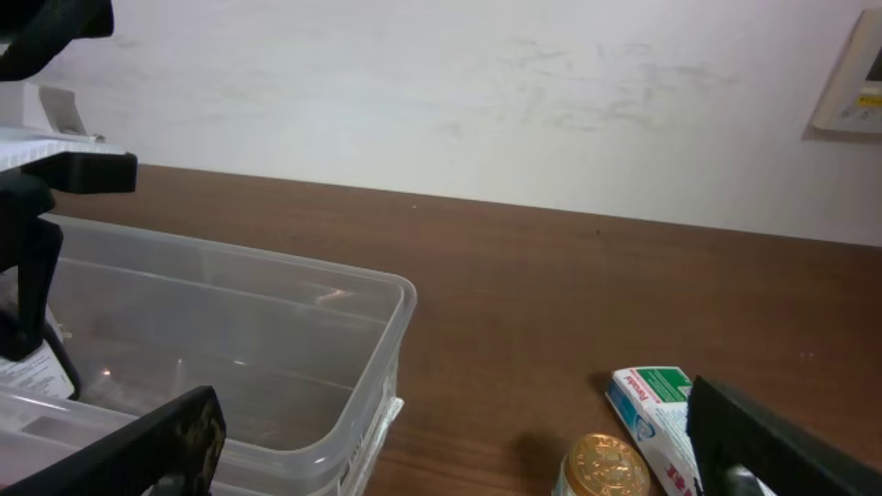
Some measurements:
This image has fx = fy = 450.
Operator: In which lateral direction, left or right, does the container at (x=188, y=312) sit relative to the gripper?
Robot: The container at (x=188, y=312)? left.
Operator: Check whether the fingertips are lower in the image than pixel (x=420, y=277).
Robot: Yes.
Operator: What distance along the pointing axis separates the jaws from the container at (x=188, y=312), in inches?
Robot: I'd say 7.8 inches.
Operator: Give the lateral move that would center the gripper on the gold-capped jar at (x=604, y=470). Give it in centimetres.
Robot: My estimate is 8.2 centimetres to the right.
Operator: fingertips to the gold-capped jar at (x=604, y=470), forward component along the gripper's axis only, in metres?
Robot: Approximately 0.083 metres.
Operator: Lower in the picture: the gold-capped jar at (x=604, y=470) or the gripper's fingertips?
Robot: In the picture, the gold-capped jar at (x=604, y=470) appears lower than the gripper's fingertips.
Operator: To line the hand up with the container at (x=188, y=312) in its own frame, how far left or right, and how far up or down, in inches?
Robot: The gripper should go 7.1 inches to the left and 4.1 inches down.
